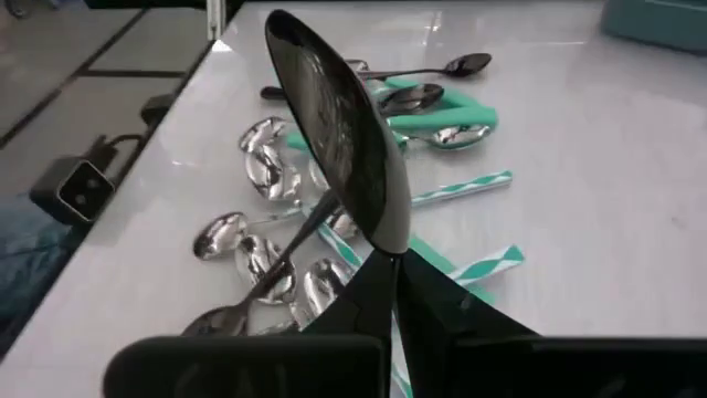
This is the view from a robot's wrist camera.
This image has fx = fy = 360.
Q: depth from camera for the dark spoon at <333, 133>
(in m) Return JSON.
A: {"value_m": 0.093}
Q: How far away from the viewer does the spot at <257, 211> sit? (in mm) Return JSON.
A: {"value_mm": 308}
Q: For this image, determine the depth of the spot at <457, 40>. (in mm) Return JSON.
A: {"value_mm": 464}
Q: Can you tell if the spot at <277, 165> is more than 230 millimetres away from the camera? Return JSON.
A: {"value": true}
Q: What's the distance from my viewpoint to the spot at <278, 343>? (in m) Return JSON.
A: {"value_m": 0.035}
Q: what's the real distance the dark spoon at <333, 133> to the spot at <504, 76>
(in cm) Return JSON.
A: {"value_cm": 38.2}
